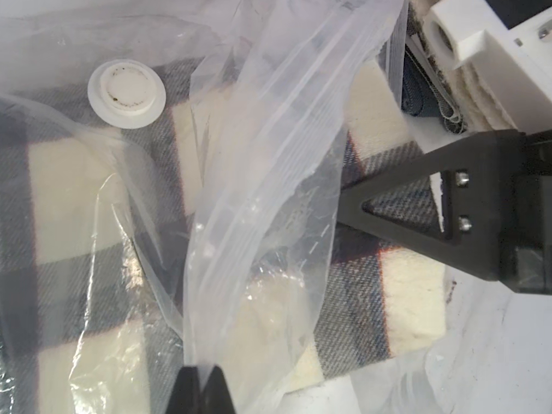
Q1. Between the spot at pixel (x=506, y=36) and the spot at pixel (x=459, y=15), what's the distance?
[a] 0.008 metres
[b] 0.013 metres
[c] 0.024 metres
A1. c

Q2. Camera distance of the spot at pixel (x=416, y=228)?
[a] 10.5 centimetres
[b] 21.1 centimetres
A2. b

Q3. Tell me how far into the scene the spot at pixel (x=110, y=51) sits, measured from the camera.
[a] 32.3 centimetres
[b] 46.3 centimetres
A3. a

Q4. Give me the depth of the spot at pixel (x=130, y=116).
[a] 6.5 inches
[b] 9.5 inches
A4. b

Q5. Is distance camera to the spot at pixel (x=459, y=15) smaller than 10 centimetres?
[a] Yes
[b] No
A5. b

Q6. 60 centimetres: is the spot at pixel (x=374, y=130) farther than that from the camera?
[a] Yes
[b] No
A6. b

